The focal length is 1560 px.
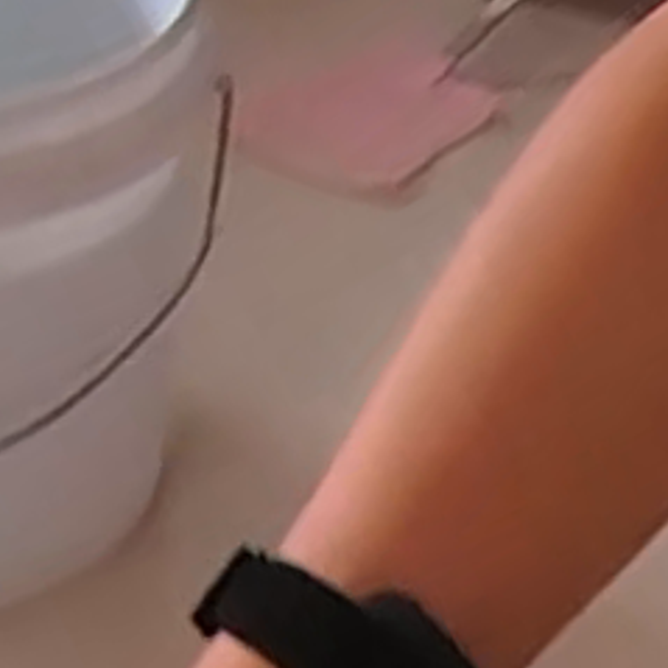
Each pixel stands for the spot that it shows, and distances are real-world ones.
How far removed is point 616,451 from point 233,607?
93 millimetres

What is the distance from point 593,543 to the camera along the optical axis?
35.2cm

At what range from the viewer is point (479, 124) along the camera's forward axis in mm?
1120

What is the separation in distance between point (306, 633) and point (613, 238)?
0.106 m

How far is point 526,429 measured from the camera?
34.0cm

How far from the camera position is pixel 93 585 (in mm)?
697

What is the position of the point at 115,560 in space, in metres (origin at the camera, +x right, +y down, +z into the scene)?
(-0.099, 0.103, 0.704)

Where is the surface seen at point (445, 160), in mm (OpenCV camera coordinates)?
(73, -113, 1064)

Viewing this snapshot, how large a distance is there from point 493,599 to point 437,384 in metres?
0.050

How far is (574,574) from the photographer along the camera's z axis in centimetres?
35.1

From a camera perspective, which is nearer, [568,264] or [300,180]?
[568,264]

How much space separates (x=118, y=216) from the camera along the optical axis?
591 mm

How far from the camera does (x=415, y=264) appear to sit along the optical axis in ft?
3.606

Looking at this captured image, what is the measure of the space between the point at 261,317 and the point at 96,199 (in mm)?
468

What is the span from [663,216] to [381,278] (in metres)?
0.752

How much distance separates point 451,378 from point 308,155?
68.0cm

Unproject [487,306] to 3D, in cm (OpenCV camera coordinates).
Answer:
(3.2, -0.6, 33.4)

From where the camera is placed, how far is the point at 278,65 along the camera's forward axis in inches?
44.76

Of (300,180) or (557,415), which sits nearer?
(557,415)

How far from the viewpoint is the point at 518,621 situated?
0.345m
